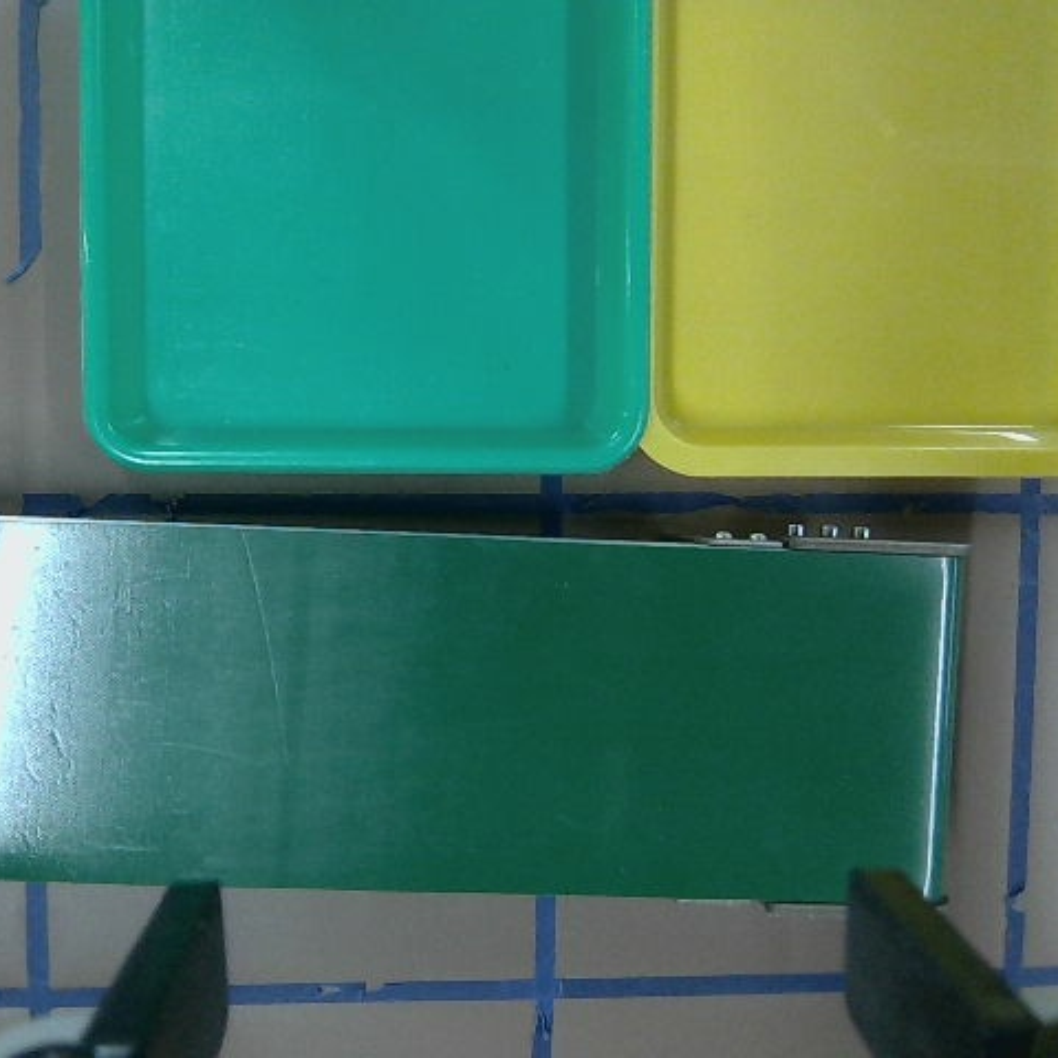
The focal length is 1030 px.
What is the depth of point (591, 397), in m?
0.48
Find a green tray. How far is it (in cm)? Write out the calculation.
Position in the image: (366, 210)
Endpoints: (84, 236), (649, 236)
Apparent size = 649 - 84 = 565 px
Real size: about 24.8 cm
Distance from the camera = focal length * real size / apparent size = 1030 * 24.8 / 565 = 45.2 cm
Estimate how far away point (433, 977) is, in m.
0.50
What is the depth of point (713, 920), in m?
0.50
